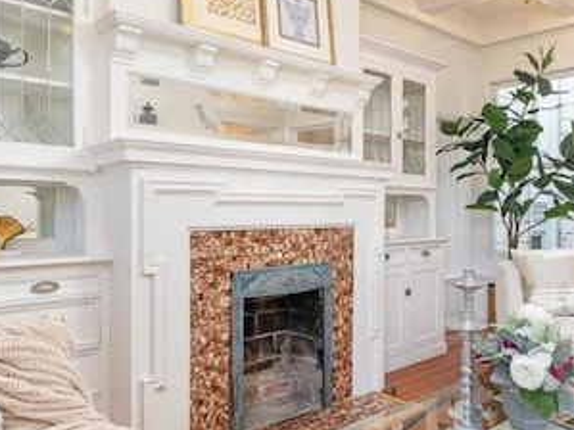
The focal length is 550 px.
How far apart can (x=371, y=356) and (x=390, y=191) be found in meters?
1.28

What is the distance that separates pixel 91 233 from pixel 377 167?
5.20 feet

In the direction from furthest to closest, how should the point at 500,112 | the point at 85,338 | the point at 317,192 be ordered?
1. the point at 500,112
2. the point at 317,192
3. the point at 85,338

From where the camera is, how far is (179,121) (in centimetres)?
267

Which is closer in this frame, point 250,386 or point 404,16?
point 250,386

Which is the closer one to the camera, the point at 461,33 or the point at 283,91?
the point at 283,91

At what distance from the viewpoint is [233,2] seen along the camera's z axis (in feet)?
9.14

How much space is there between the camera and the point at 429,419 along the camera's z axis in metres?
1.77

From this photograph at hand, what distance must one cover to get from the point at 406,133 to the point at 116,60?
2.29m

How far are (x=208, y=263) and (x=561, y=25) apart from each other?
3.64m

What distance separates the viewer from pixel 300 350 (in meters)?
3.09

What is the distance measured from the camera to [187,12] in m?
2.61

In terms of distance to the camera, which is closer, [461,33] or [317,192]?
[317,192]

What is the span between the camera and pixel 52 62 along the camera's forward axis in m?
2.49

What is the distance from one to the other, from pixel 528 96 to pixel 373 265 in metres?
1.87

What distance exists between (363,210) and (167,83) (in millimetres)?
1317

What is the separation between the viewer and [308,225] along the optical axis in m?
2.96

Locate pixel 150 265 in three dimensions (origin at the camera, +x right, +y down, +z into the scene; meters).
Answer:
(-0.56, 0.21, 2.39)

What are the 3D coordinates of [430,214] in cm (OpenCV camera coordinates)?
(114, -1, 423)

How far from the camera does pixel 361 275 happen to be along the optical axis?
3221 mm

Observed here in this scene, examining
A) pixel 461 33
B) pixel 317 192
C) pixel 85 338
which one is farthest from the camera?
pixel 461 33

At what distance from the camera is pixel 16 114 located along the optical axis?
2.40m

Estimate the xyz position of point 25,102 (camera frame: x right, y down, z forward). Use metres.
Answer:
(-1.10, -0.48, 2.42)
